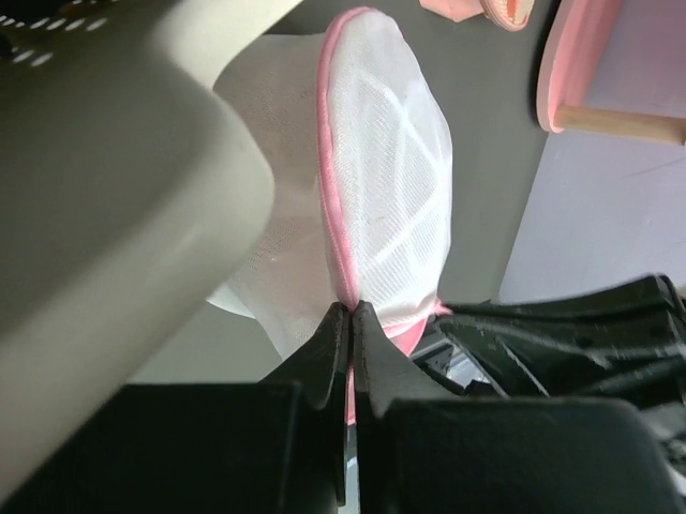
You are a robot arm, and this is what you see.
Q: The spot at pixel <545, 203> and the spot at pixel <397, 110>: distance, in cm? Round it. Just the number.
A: 63
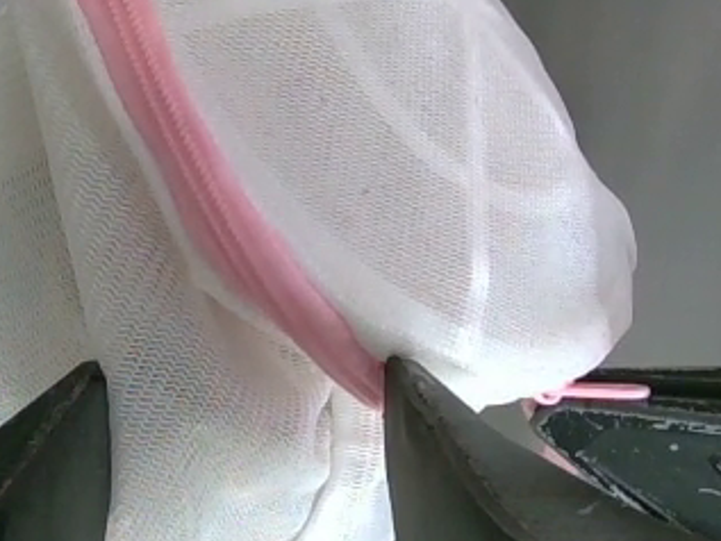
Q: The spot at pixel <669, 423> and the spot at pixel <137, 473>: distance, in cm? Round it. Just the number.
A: 11
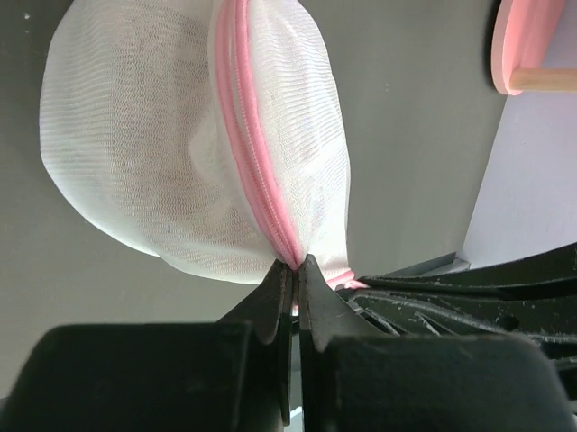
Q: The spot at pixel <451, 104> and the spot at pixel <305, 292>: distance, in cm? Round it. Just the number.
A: 46
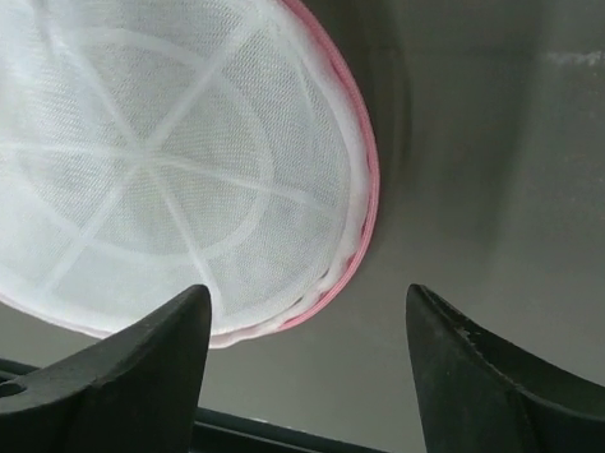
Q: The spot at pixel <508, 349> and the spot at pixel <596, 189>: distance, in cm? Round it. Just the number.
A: 7
